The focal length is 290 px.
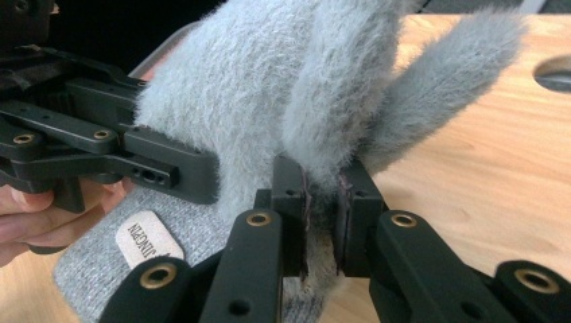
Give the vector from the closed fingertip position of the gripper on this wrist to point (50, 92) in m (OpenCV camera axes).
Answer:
(-0.121, -0.039, 0.026)

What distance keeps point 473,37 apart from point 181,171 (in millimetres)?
95

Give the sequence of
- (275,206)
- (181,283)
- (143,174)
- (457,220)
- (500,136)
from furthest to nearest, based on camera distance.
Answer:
(500,136) > (457,220) > (143,174) > (275,206) > (181,283)

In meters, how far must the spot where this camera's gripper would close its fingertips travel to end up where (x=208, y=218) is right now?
0.043

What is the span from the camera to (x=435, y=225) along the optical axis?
0.220 meters

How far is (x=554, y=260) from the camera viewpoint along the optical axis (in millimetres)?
183

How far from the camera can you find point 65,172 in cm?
10.0

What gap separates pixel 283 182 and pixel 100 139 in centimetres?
7.1

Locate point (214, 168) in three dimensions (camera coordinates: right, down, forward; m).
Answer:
(-0.025, 0.003, 0.103)

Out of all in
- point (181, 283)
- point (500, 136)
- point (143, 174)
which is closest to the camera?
point (181, 283)

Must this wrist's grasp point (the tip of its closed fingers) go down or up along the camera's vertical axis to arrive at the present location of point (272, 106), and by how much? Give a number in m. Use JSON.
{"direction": "up", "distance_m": 0.023}

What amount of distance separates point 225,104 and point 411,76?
0.203 feet

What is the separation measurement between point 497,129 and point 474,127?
0.055 feet

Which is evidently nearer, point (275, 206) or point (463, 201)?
point (275, 206)

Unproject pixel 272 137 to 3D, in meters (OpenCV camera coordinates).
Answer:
(-0.004, -0.008, 0.095)

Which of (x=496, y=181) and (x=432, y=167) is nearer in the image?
(x=496, y=181)

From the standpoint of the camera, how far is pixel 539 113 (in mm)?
242

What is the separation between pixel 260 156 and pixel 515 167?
0.220 m

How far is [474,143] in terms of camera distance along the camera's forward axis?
24.7 centimetres

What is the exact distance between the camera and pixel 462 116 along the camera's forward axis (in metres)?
0.267

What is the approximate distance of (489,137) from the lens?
0.245m

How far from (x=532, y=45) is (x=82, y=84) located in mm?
379

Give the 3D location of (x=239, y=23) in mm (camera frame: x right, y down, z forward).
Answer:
(-13, -40, 85)

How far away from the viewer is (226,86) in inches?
4.06

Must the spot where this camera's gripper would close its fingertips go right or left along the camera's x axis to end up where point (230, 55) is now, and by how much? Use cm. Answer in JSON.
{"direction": "left", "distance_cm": 2.5}

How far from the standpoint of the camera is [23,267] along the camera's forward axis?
358 millimetres
